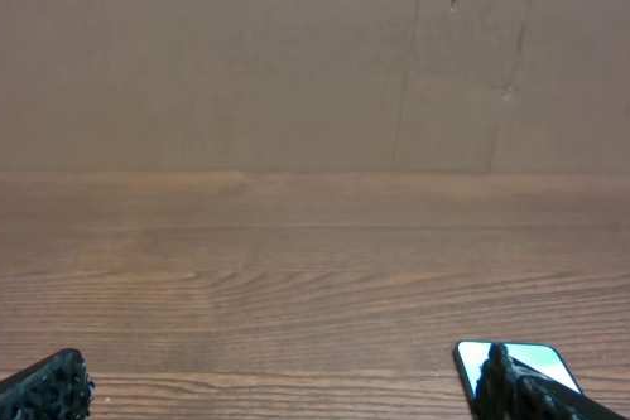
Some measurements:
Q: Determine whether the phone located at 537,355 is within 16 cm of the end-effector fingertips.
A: no
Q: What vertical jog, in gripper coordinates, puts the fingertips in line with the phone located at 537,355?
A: 14.4 cm down
